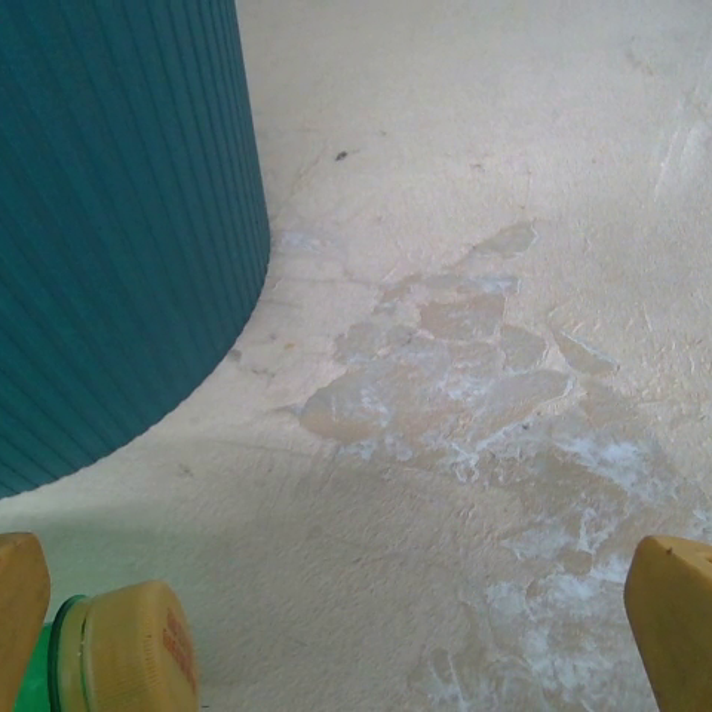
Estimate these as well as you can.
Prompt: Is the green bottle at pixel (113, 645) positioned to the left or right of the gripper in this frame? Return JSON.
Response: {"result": "left"}

